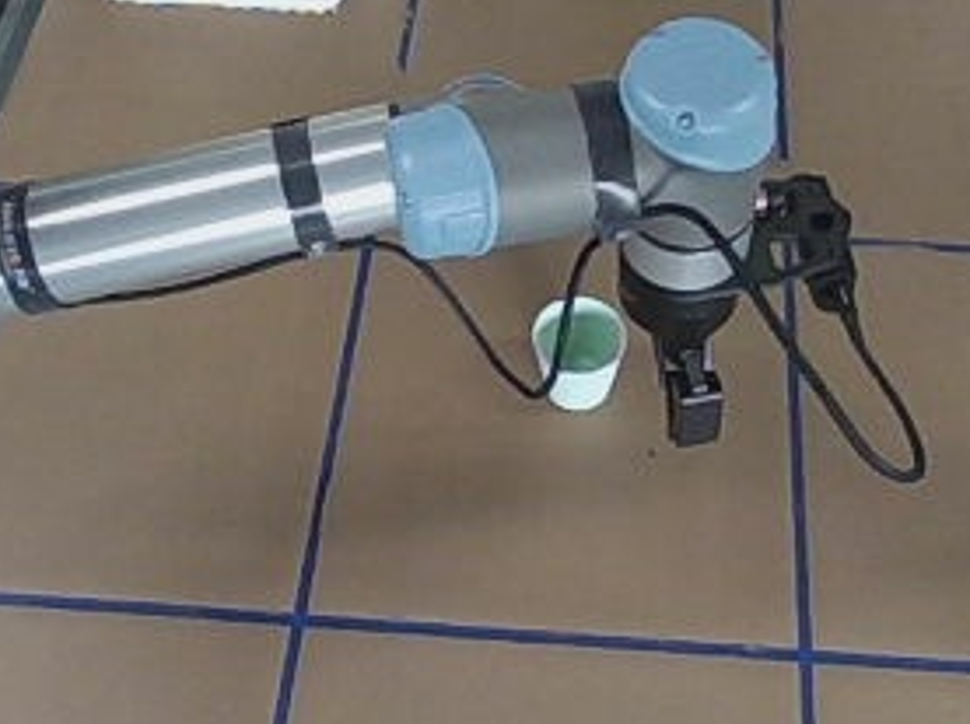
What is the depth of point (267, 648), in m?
1.009
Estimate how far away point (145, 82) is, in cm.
135.3
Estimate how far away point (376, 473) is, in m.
1.097
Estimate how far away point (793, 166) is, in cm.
129.2
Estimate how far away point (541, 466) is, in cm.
110.1
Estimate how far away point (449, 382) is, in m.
1.148
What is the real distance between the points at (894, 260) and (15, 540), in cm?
81.7
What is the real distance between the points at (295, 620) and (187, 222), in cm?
42.3
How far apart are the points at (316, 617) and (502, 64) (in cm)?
61.2
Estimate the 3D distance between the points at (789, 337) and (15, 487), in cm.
68.4
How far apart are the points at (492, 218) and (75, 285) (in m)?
0.269
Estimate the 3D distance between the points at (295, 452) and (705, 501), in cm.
35.1
